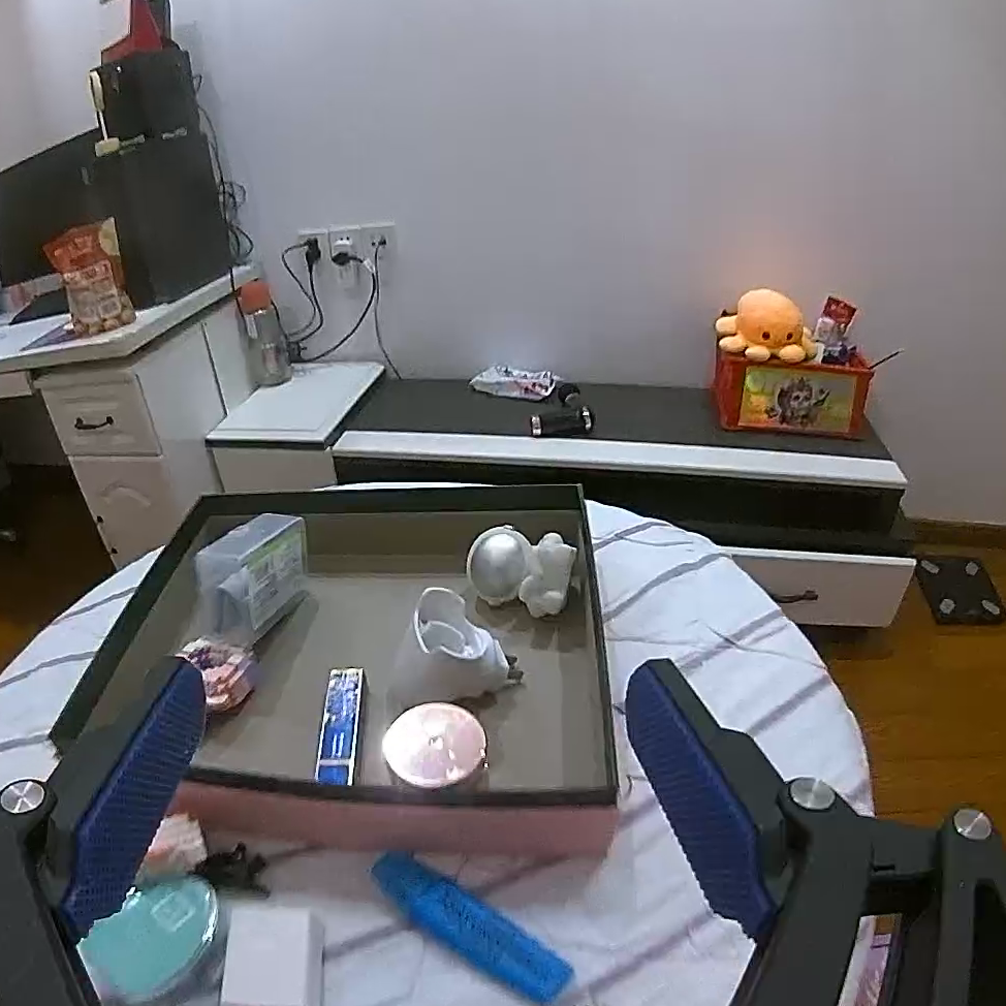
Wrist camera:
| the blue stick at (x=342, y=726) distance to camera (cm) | 32 |
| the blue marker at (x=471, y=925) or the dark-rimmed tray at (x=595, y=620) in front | blue marker |
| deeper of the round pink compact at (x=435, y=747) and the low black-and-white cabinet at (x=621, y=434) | low black-and-white cabinet |
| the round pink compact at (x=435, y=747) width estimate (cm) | 5 |
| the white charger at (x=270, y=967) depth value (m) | 0.21 |
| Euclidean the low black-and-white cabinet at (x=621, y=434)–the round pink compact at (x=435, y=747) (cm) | 106 |
